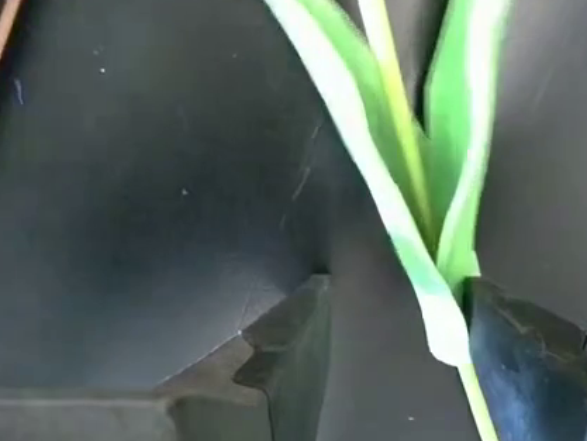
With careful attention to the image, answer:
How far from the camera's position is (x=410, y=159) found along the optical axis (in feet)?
0.302

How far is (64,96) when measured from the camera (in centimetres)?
9.0

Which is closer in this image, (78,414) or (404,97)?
(78,414)

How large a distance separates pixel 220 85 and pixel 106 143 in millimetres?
25

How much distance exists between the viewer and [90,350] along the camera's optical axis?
106mm

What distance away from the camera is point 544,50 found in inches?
3.51

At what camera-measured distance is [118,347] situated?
106 millimetres

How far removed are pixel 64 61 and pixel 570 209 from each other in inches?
4.35

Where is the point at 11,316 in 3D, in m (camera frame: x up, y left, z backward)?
(-0.020, 0.057, -0.103)

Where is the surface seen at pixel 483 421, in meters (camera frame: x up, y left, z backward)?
(-0.053, -0.050, -0.115)

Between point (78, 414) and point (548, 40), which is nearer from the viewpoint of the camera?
point (78, 414)

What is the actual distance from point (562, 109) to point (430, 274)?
0.048m

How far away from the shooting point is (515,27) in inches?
3.46

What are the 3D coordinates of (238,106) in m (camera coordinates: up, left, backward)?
(0.022, 0.010, -0.092)

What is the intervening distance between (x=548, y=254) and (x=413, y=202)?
0.129ft

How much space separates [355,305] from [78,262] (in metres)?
0.059

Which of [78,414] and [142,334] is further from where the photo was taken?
[142,334]

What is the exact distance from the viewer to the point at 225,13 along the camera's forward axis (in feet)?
0.284

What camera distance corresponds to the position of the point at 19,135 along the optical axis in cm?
9.2

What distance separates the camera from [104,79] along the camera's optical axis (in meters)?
0.090
